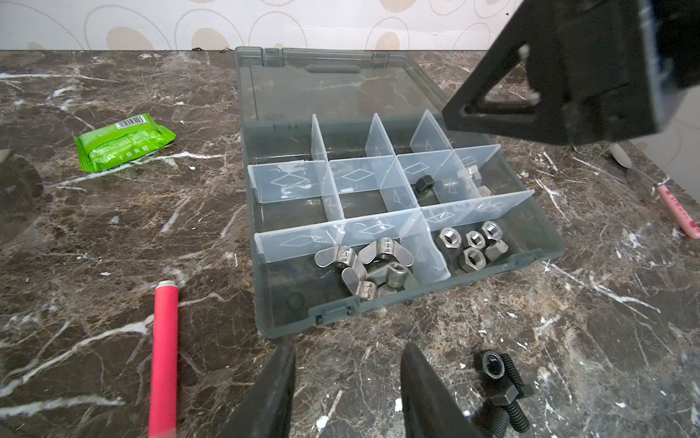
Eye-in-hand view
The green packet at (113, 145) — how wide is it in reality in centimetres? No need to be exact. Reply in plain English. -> Something like 4 centimetres.
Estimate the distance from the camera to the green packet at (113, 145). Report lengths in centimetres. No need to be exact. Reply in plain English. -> 25 centimetres from the camera.
